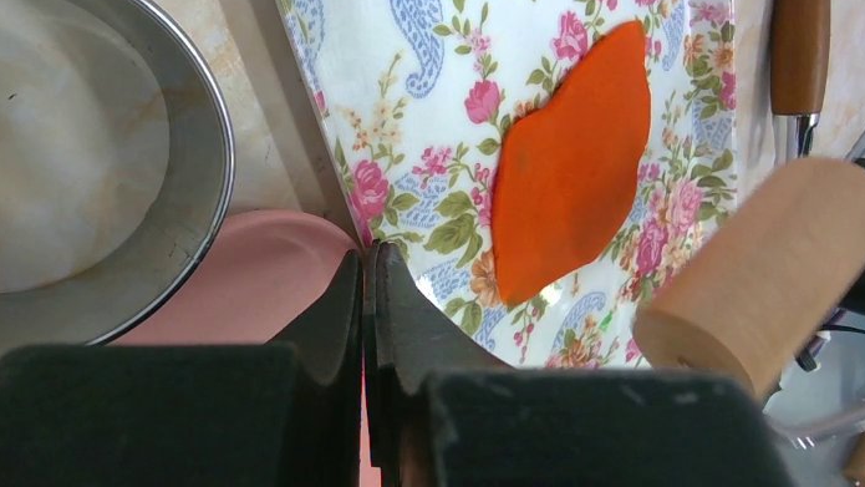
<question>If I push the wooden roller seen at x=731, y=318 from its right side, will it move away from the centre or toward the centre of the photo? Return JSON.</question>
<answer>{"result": "toward the centre"}</answer>
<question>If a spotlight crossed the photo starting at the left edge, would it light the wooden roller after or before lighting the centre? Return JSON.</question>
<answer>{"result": "after"}</answer>
